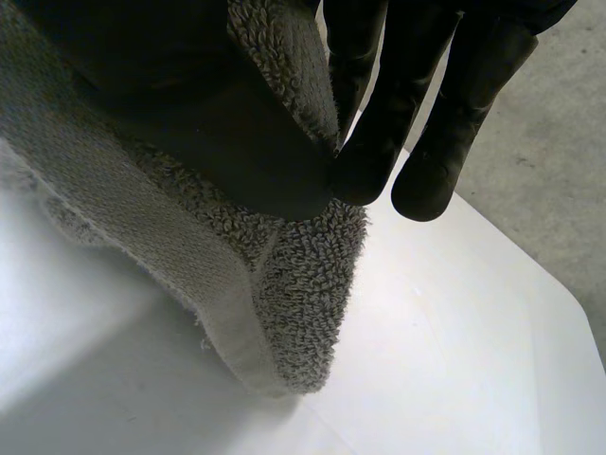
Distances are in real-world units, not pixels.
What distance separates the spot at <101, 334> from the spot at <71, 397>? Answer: 3.1 centimeters
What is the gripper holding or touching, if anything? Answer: A grey towel
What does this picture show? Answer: Black gripper fingers are at a grey terry towel over a smooth white surface, with a grey floor visible at the upper right.
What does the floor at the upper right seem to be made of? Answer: It seems to be made of concrete.
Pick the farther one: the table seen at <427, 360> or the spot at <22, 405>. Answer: the table seen at <427, 360>
